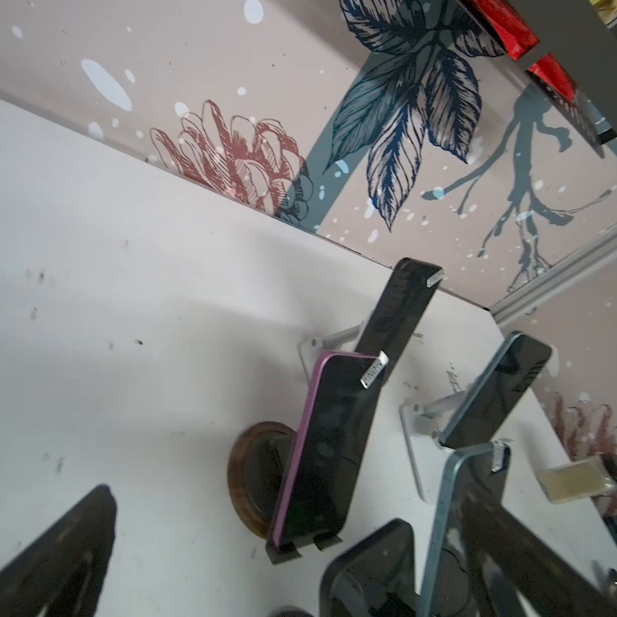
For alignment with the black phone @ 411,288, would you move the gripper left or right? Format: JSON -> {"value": "right"}
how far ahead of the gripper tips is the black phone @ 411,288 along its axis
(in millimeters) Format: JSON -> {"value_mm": 243}
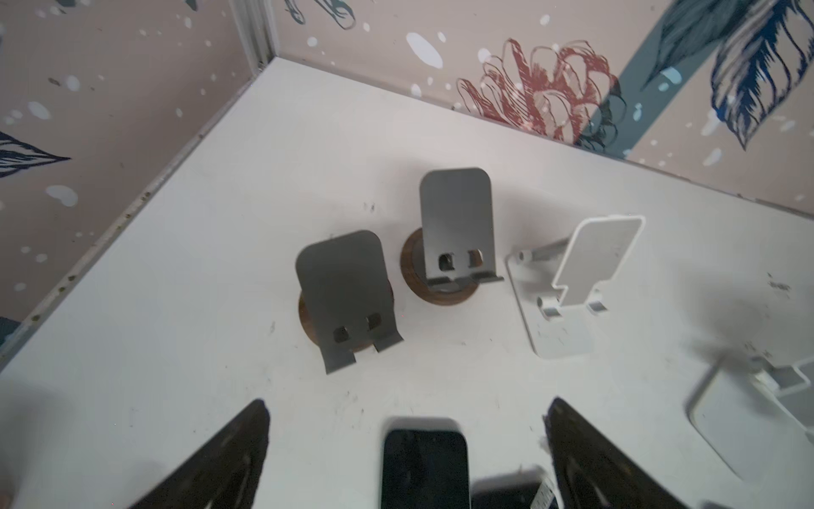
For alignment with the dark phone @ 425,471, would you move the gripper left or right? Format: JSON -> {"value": "right"}
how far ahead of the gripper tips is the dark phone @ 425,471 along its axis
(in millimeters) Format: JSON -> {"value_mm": 70}
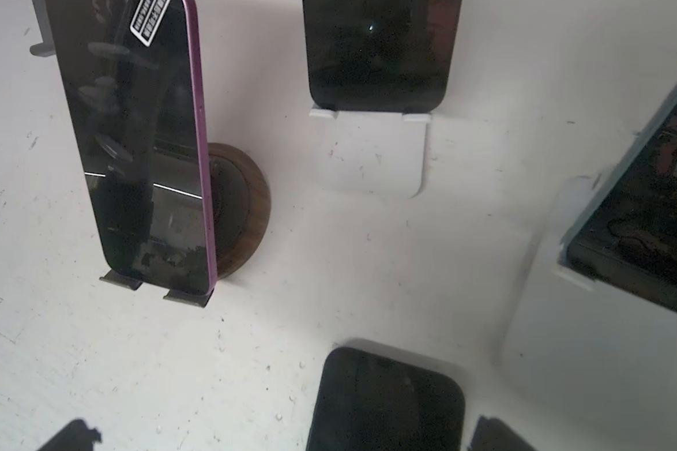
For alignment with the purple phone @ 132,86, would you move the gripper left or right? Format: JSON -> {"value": "left"}
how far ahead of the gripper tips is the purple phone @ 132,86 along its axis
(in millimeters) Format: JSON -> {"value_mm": 114}
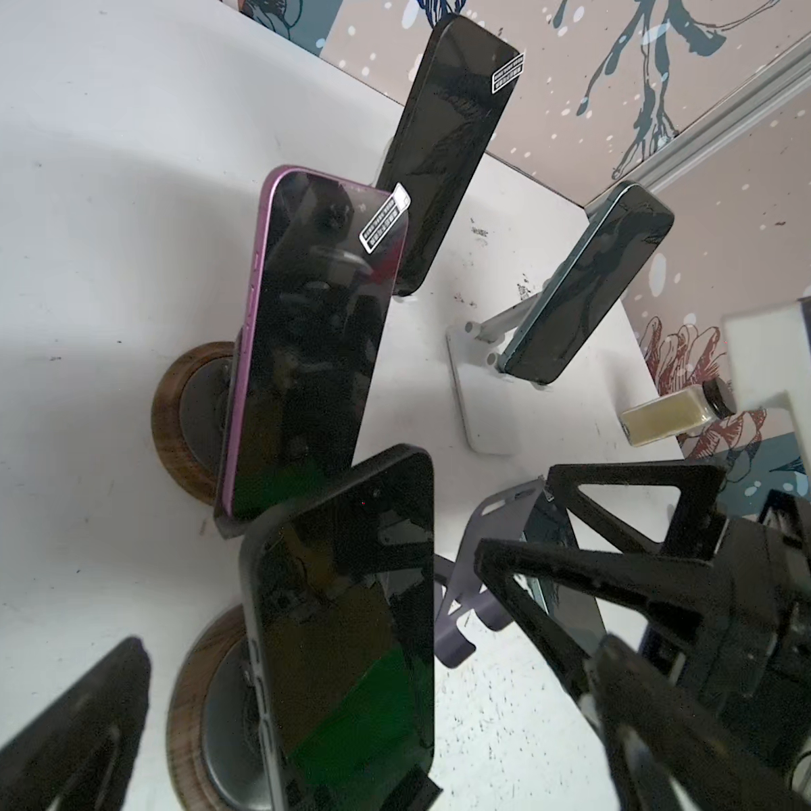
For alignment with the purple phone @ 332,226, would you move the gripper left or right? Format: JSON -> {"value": "left"}
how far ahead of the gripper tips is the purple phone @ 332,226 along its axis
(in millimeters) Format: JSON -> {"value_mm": 127}
